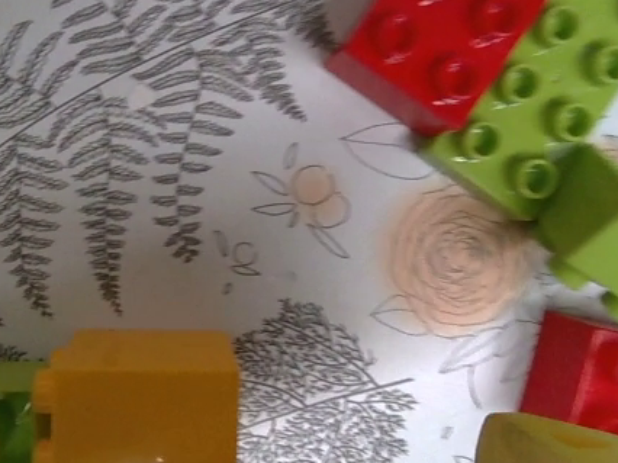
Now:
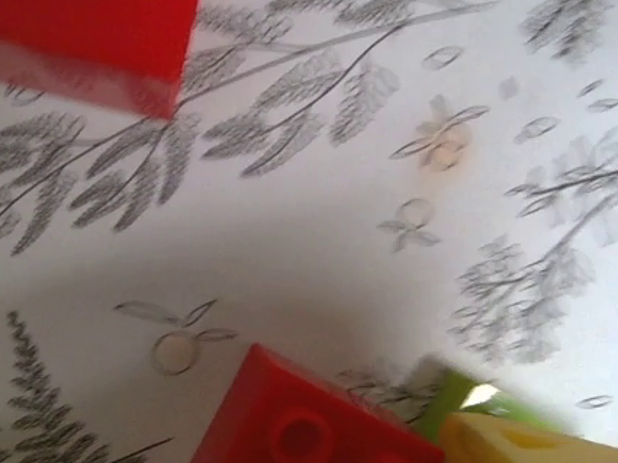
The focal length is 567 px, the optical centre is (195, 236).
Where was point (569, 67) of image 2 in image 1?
out of view
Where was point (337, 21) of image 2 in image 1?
out of view
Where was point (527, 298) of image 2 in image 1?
out of view
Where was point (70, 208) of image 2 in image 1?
out of view
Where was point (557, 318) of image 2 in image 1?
out of view
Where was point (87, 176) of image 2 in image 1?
out of view
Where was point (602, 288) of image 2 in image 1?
out of view
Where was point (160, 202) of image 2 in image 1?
out of view
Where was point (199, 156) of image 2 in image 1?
out of view
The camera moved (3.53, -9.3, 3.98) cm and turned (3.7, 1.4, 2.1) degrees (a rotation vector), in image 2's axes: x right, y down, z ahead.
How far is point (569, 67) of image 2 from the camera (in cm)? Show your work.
Same point in image 1: out of view, so can't triangulate
Depth ≈ 10.9 cm
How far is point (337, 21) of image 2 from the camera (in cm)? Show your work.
Same point in image 1: out of view, so can't triangulate
Depth ≈ 10.6 cm
